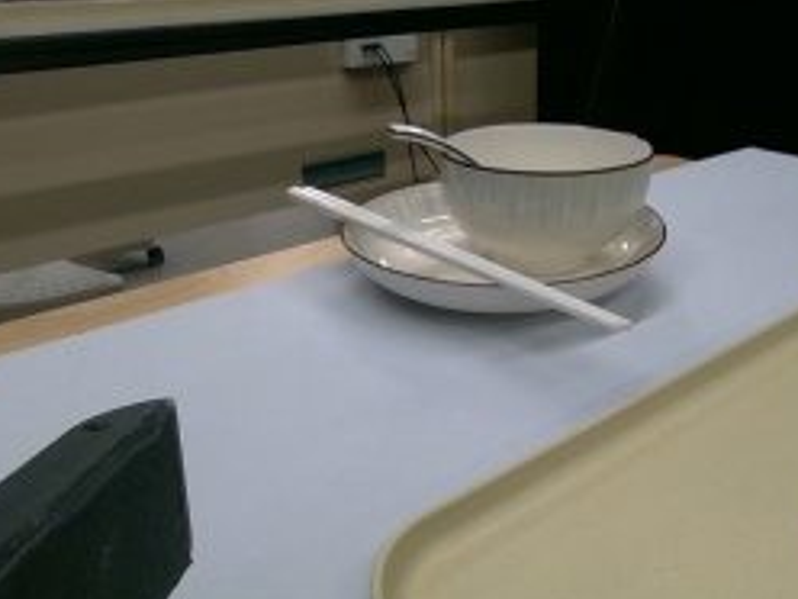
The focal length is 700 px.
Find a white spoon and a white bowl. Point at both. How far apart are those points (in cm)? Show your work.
White spoon: at (403, 133), depth ≈ 34.6 cm
White bowl: at (551, 198), depth ≈ 33.2 cm
Difference across the image ≈ 7.9 cm
Depth difference = 34.6 − 33.2 = 1.4 cm
Total distance = √(difference across the image² + depth difference²) = √(7.9² + 1.4²) = 8.0 cm
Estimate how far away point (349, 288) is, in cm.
39.8
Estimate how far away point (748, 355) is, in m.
0.30
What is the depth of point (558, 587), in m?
0.20
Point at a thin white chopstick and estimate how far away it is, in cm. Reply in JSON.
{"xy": [455, 262], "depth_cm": 32.7}
